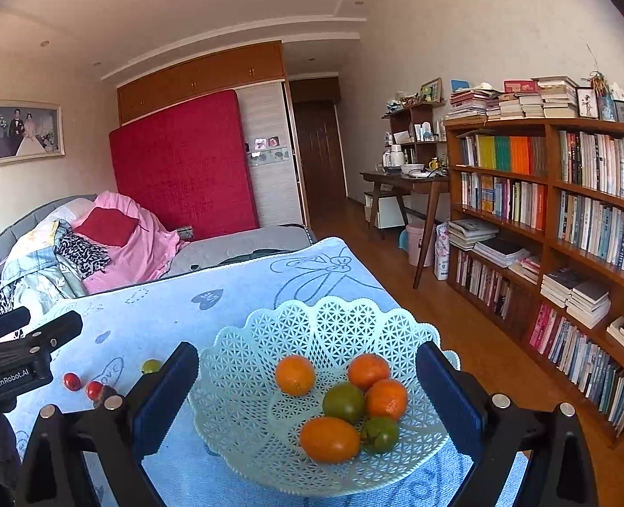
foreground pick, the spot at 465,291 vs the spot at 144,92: The spot at 465,291.
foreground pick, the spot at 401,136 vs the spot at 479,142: The spot at 479,142.
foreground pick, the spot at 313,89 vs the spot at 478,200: The spot at 478,200.
